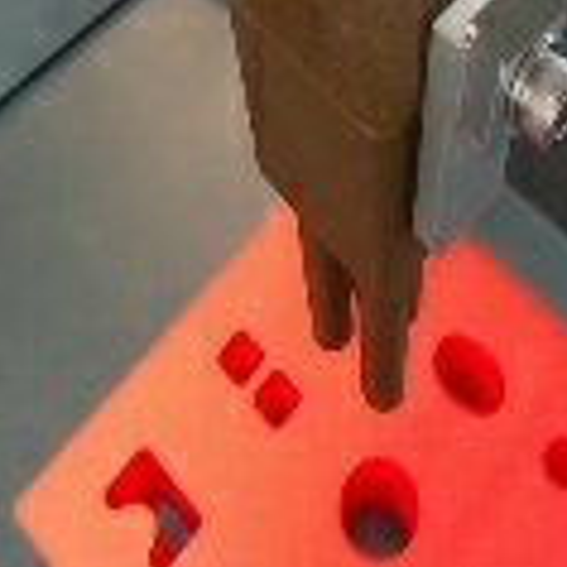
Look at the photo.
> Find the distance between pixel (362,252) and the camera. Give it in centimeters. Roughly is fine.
14
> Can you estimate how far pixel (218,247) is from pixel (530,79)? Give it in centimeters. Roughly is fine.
36
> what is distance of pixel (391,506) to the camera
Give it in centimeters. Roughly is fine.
37
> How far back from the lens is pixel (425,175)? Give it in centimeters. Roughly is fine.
12
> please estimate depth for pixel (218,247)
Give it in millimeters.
459
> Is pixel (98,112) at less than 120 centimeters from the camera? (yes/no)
Yes
